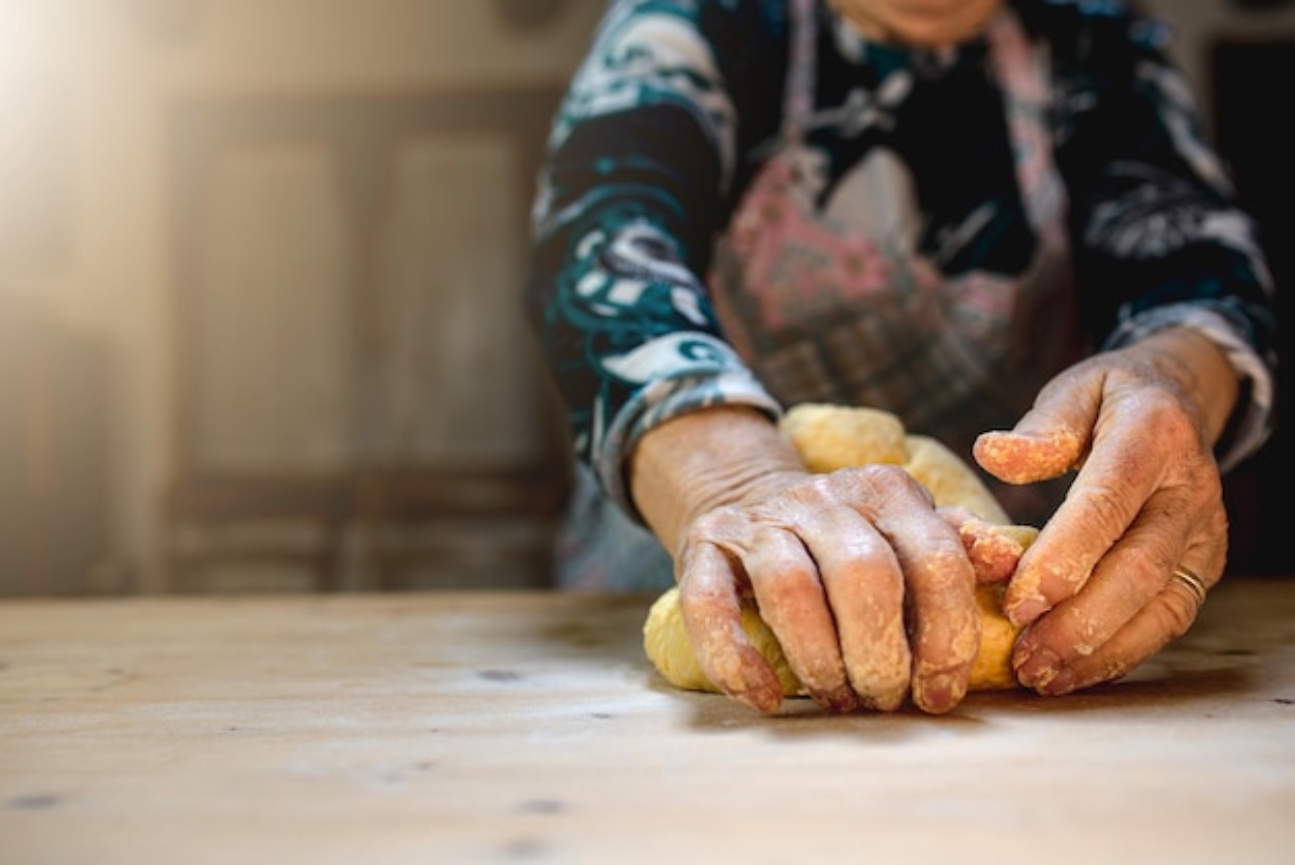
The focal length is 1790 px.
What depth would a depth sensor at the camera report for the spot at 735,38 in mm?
934 mm
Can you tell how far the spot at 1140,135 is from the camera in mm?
956 mm
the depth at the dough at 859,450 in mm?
766 mm
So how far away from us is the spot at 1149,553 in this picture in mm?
679 mm
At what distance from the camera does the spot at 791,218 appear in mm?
979 mm
